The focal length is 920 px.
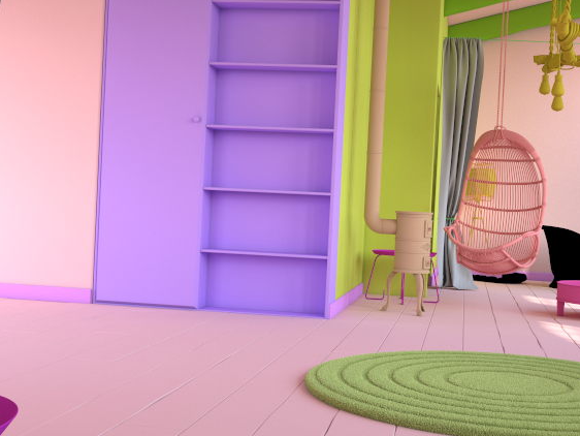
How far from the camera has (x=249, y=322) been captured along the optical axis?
252 inches

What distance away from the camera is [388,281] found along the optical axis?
7.47 m

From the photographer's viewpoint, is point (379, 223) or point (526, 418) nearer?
point (526, 418)

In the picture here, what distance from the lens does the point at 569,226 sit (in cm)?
1167

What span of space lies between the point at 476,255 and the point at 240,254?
216cm

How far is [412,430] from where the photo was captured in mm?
3489

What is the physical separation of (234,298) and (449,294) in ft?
9.48

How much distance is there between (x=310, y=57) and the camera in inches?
276

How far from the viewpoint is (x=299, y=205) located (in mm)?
7042

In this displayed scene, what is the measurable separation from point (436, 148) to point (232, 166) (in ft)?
11.9

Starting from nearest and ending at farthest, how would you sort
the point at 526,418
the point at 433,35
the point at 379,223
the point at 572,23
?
the point at 526,418, the point at 572,23, the point at 379,223, the point at 433,35

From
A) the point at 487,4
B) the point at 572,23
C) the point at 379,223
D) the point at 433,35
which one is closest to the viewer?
the point at 572,23

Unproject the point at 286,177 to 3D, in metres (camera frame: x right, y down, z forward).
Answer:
(-0.03, -0.31, 7.06)

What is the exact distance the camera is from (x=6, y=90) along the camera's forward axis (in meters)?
7.24

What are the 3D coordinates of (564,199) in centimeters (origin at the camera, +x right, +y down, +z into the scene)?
(354, -23, 1168)

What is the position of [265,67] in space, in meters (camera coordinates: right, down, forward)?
(-0.18, -1.13, 6.94)

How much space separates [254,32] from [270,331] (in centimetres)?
242

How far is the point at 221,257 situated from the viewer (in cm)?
716

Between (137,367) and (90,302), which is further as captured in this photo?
(90,302)

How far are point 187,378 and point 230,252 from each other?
2650 mm

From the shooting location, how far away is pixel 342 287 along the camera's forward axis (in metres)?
7.45

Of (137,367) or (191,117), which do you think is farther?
(191,117)

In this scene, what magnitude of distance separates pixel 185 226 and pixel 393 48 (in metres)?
3.12
